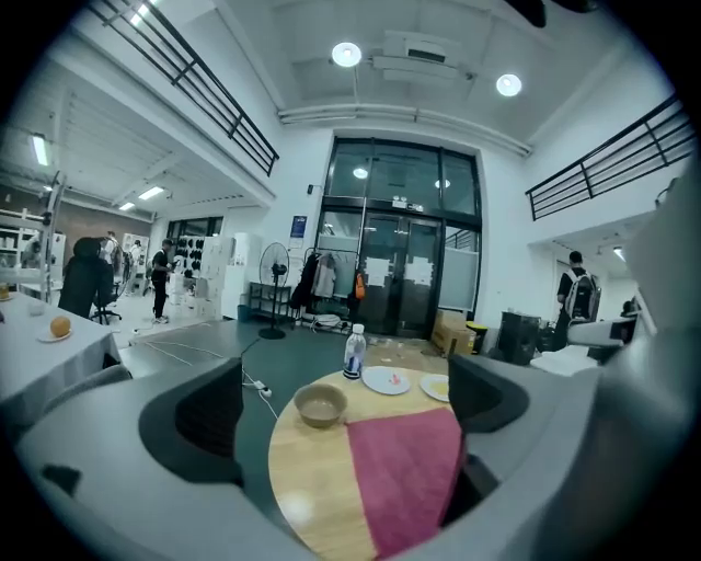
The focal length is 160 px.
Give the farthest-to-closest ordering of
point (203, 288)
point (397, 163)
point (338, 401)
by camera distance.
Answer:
point (397, 163), point (203, 288), point (338, 401)

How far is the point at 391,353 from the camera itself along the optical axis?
94.04 inches

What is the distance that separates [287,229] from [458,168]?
4360 mm

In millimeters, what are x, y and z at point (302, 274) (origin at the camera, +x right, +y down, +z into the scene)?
(-815, -77, 2838)

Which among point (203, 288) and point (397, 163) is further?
point (397, 163)

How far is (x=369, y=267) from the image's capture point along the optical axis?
3379 millimetres

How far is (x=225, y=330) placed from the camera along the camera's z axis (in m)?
2.255

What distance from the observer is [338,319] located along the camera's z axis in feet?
10.476

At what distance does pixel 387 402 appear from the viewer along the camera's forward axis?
0.372 meters

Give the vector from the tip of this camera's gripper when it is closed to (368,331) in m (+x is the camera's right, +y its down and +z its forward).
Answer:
(0.400, 1.053, 3.240)

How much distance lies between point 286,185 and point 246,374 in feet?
11.744

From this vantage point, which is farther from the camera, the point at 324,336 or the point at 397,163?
the point at 397,163

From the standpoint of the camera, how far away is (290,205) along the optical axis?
10.541ft

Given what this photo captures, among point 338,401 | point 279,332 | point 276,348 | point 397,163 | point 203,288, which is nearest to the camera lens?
point 338,401

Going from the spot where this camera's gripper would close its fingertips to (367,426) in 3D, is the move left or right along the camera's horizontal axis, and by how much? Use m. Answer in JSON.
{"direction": "right", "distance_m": 0.032}

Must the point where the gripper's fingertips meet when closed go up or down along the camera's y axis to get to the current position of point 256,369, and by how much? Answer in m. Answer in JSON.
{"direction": "down", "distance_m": 0.893}

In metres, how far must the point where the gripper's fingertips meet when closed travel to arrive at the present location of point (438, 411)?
0.430

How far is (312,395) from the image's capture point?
1.093 feet

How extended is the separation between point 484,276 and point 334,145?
465.5 centimetres

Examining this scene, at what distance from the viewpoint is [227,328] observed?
235.3cm

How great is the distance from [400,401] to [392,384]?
0.077 m

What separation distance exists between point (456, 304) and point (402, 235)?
6.202 feet

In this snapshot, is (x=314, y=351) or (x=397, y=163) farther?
(x=397, y=163)

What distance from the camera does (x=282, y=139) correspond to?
330.1 cm

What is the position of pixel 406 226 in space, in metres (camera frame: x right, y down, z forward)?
(1.223, -1.115, 3.292)

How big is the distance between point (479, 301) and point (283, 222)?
444.4 cm

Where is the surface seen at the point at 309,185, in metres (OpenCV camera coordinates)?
(-0.840, -1.978, 3.172)
